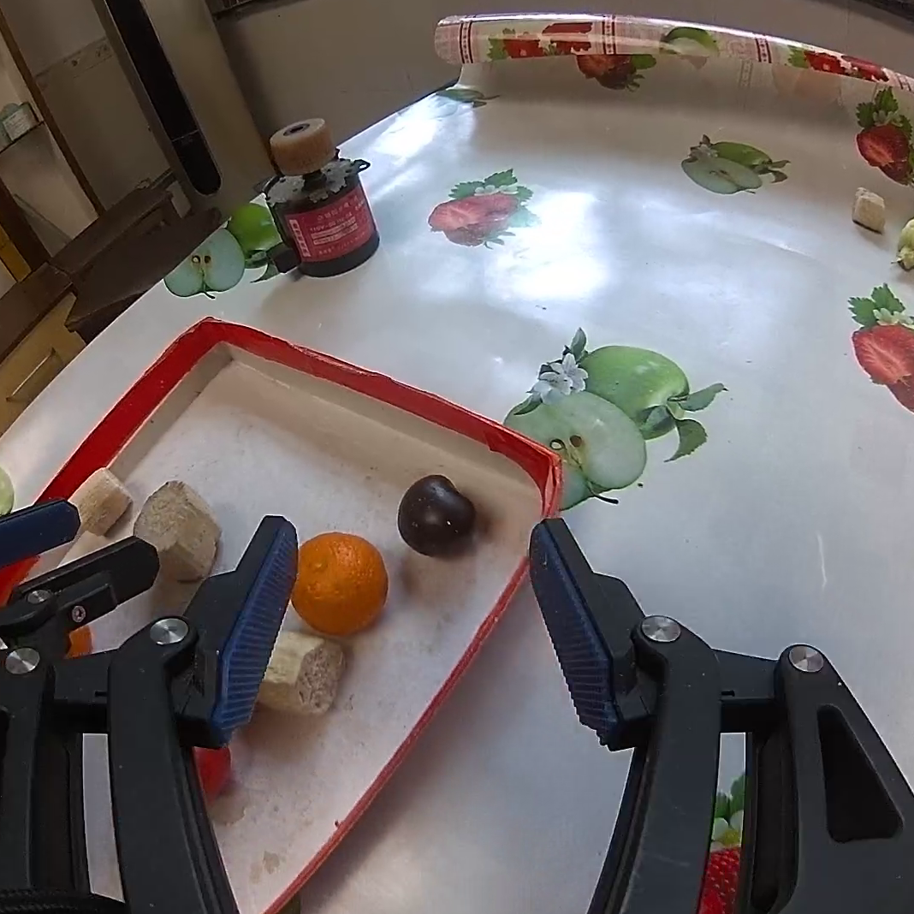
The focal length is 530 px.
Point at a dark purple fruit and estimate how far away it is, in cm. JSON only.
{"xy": [436, 519], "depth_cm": 17.2}
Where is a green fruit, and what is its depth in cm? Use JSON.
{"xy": [598, 442], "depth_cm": 20.1}
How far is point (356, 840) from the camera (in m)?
0.125
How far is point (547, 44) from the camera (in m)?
0.346
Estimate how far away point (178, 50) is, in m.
1.354
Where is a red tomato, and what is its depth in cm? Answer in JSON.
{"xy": [213, 762], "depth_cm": 13.3}
